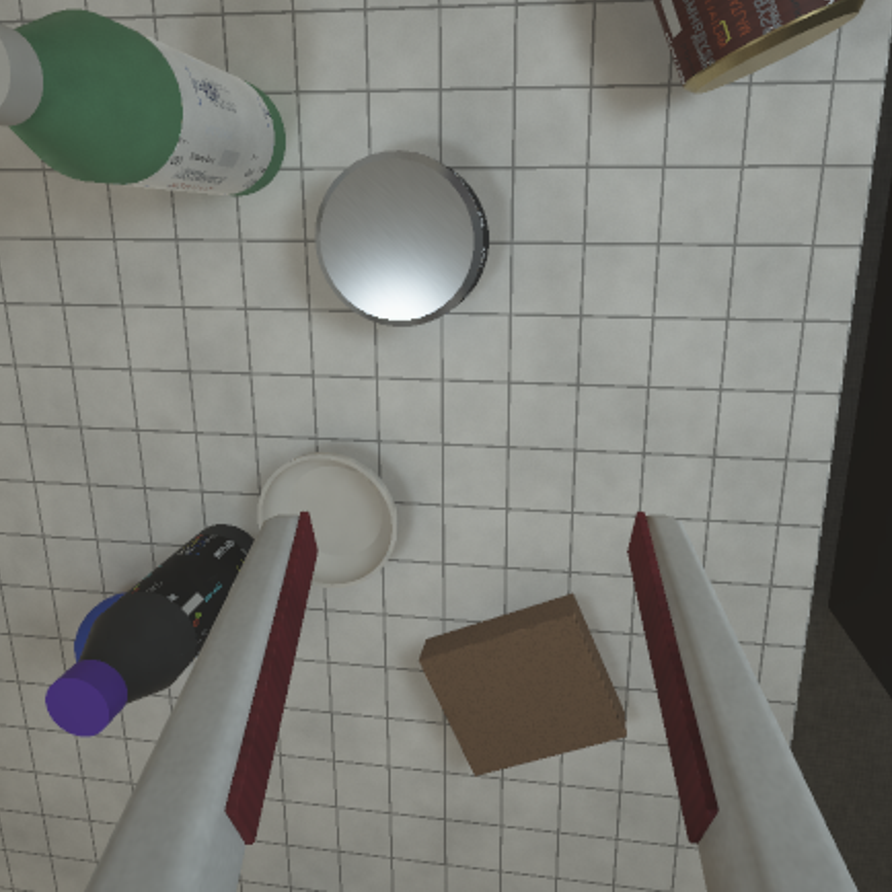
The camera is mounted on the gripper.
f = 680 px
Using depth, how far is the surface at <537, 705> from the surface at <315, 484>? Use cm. 18 cm
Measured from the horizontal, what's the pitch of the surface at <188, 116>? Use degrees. 90 degrees
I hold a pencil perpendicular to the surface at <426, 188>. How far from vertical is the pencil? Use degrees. 0 degrees
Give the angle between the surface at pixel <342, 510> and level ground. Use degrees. 0 degrees
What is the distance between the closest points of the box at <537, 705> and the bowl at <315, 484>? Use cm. 6 cm
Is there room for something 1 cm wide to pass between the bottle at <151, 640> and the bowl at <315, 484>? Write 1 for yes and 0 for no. 1
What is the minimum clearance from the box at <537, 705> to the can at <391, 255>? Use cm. 18 cm
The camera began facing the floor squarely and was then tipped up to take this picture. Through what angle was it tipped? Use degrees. 21 degrees
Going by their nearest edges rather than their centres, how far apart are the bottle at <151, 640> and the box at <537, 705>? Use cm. 11 cm
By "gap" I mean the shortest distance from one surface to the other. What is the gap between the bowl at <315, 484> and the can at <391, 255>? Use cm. 8 cm
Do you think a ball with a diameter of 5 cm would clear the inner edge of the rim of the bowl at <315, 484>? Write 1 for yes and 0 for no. 1
